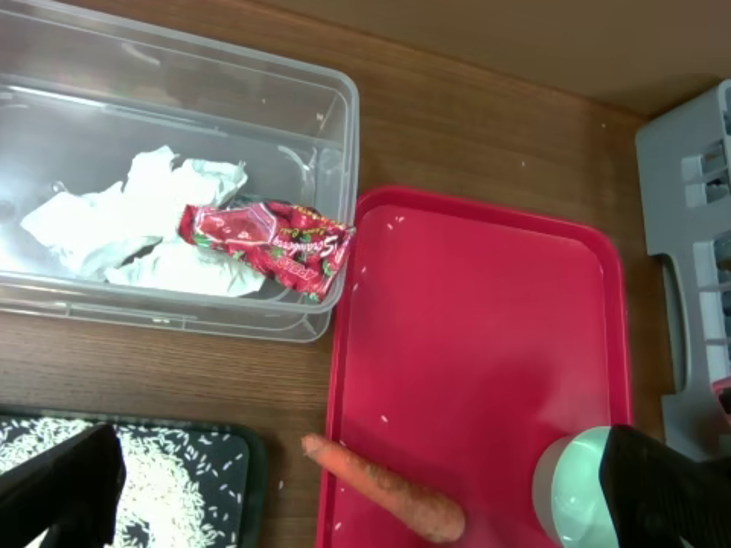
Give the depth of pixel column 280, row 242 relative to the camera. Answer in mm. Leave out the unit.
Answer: 353
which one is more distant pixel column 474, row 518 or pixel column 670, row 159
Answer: pixel column 670, row 159
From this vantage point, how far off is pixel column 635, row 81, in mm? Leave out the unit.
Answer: 537
